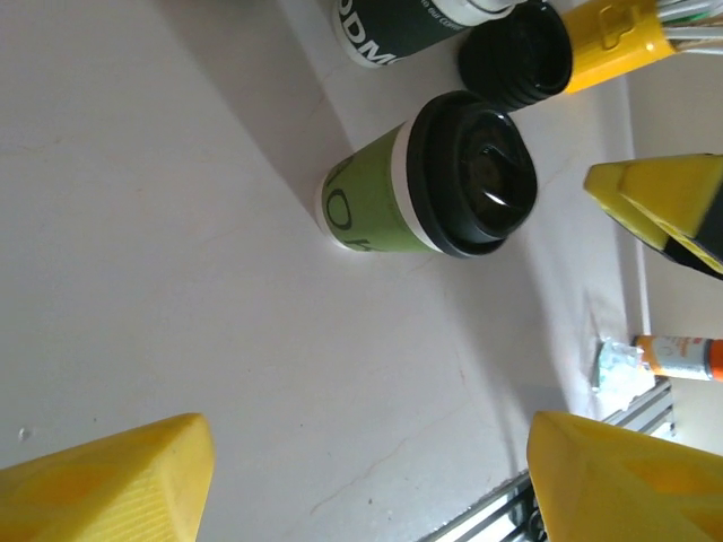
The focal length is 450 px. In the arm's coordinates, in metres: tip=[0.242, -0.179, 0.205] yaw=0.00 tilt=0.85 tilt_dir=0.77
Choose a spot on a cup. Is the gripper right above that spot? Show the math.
Cup: pixel (441, 186)
Spot straight below the gripper: (149, 366)
Offset right in the image ≈ 0.102 m
Offset up in the image ≈ 0.088 m
Image right, in the arm's axes = (cos(yaw), sin(yaw)) = (cos(0.00), sin(0.00)) = (1.000, 0.000)
Image up, in the arm's axes = (-sin(yaw), cos(yaw)) = (0.000, 1.000)
Move = offset right × image right + offset up × image up = 0.102 × (1.000, 0.000) + 0.088 × (0.000, 1.000) = (0.102, 0.088) m
Target = tip + move = (0.242, -0.179) + (0.102, 0.088) = (0.344, -0.091) m
Length of the move = √(0.102² + 0.088²) = 0.135 m
Lined up (within 0.02 m)? 0.135 ≥ 0.02, so no
